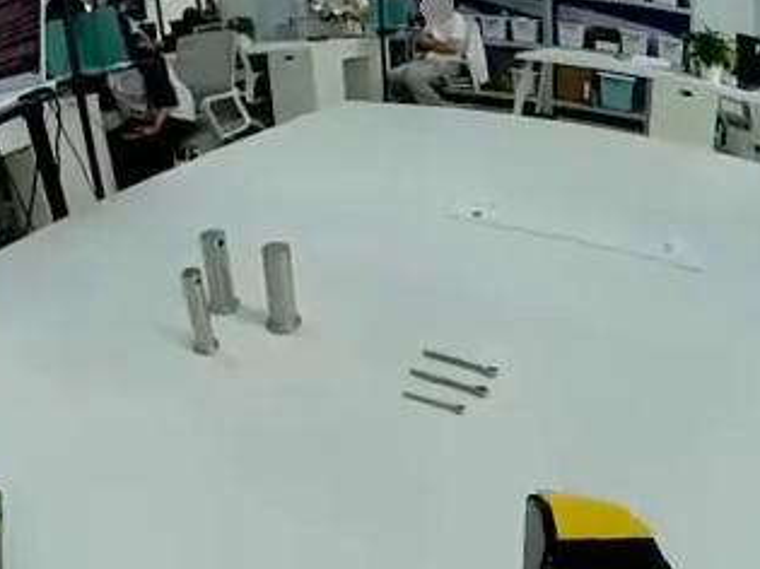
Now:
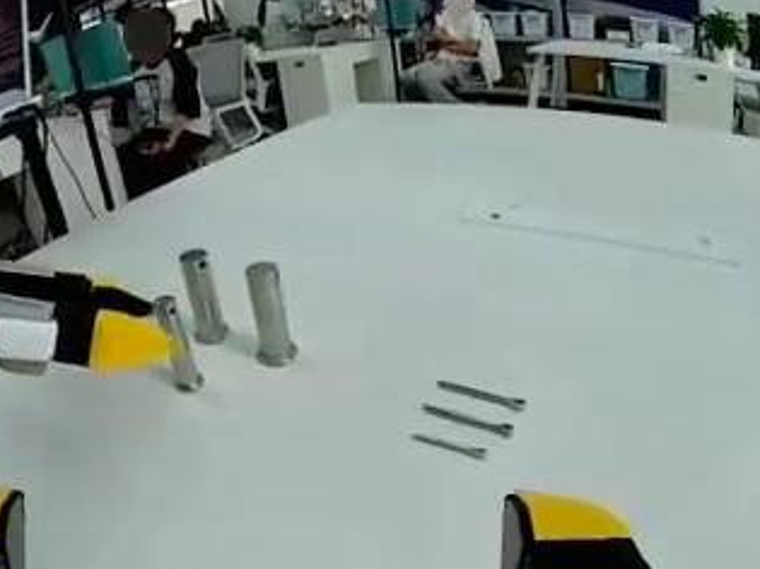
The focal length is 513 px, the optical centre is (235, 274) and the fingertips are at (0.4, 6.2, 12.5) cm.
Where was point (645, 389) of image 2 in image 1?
[606, 368]
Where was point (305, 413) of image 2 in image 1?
[310, 378]
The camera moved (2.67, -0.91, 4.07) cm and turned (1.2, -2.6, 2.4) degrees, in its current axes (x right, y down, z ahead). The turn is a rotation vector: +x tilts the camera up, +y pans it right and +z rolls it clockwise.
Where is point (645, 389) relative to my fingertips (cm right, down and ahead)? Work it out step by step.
In image 1: (606, 368)
Lens distortion: too large to triangulate
Depth by eye ≈ 21.7 cm
Right of the camera ≈ 23.3 cm
Down from the camera ≈ 6.5 cm
From the fingertips = (right, down, depth) - fingertips = (23.3, 6.5, 21.7) - (0.4, 6.2, 12.5) = (22.9, 0.3, 9.2) cm
Is that point where the fingertips would close? no
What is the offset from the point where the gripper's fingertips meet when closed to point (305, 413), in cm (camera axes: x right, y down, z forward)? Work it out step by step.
In image 1: (310, 378)
Lens distortion: small
Without the rotation = (310, 378) rotated by (-1.2, 2.6, -2.4) degrees = (339, 386)
Disparity in x = 339 - 305 = 34 px
Pixels from centre = 339 - 235 = 104 px
Depth = (focal length * move right - pixels from centre * move ahead) / disparity = (513 * 2.67 - 104 * 4.07) / 34 = (1369.71 - 423.28) / 34 = 946.43 / 34 = 27.8 cm
Right of the camera ≈ 3.9 cm
Down from the camera ≈ 7.8 cm
From the fingertips = (right, down, depth) - fingertips = (3.9, 7.8, 27.8) - (0.4, 6.2, 12.5) = (3.5, 1.6, 15.3) cm
Is that point where the fingertips would close? no
